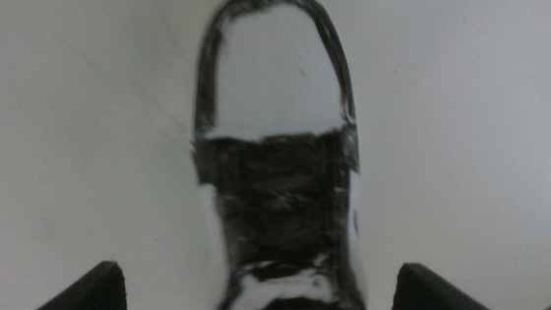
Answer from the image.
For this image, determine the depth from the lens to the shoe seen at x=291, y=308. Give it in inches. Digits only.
4.7
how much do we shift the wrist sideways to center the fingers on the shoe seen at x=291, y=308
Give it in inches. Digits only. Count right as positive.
+0.3
